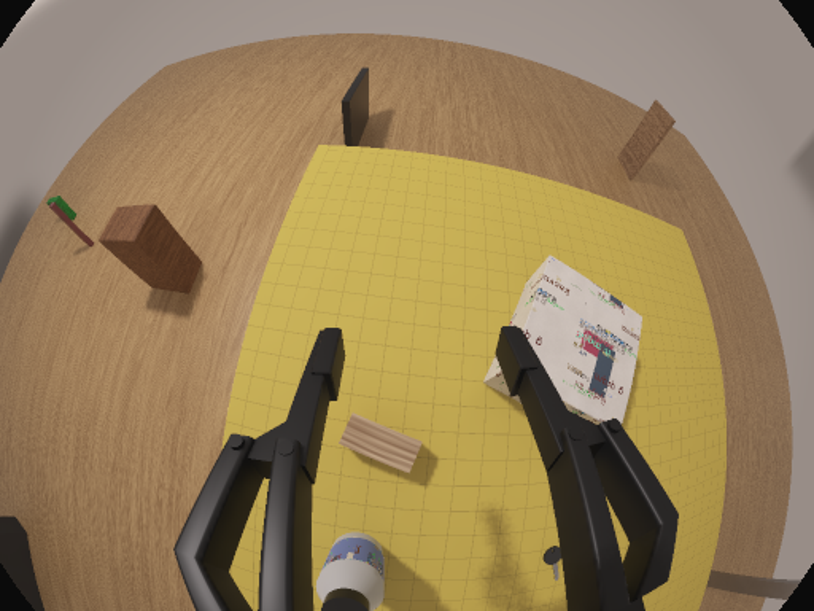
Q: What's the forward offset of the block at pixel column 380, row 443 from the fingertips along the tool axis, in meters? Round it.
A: 0.04 meters
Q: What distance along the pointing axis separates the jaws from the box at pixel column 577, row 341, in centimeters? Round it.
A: 9 centimeters
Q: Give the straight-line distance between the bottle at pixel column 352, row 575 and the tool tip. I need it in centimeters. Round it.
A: 17 centimeters
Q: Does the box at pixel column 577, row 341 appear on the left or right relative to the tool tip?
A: Right
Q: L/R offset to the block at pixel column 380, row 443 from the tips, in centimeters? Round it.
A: 3 centimeters left
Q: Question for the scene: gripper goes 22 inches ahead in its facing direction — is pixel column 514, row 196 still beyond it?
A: No
